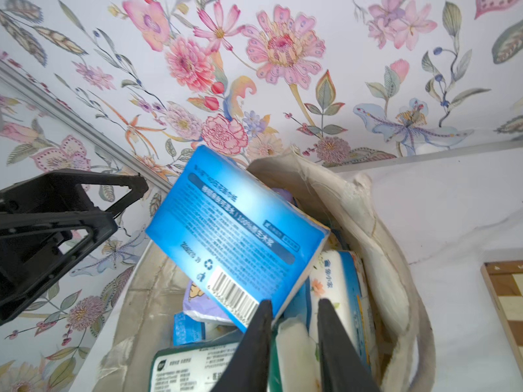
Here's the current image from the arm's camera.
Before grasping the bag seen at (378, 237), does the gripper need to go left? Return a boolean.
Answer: false
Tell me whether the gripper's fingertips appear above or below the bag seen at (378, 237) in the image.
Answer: The gripper's fingertips appear below the bag seen at (378, 237) in the image.
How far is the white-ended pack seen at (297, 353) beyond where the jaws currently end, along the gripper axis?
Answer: Around 28 millimetres to go.
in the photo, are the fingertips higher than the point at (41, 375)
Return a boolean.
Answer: True.
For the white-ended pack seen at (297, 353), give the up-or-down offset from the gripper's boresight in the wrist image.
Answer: Shift 80 millimetres down to line up.
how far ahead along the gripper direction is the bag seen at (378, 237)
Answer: Around 72 millimetres forward.
